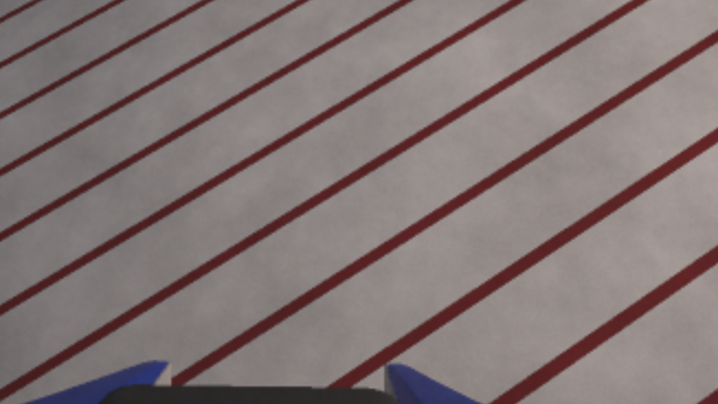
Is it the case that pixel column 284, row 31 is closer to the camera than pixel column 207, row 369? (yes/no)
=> no
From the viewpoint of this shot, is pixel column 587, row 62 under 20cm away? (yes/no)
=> no
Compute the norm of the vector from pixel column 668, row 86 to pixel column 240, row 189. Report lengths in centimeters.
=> around 22.6cm
